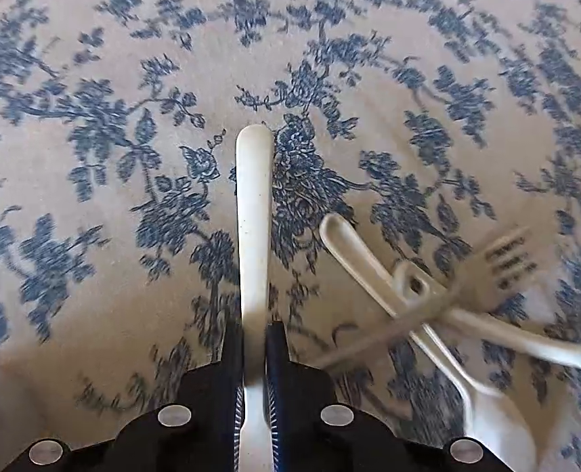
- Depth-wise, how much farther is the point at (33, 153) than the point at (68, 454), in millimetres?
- 113 mm.
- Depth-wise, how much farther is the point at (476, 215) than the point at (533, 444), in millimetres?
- 49 mm.
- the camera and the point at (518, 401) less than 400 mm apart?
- Yes.
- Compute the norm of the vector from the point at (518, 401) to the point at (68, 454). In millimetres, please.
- 175 mm.
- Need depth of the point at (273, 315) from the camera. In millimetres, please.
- 162 mm.
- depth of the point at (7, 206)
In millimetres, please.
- 167 mm.
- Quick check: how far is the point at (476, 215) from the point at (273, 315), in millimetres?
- 109 mm.
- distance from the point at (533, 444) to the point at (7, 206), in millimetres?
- 263 mm.
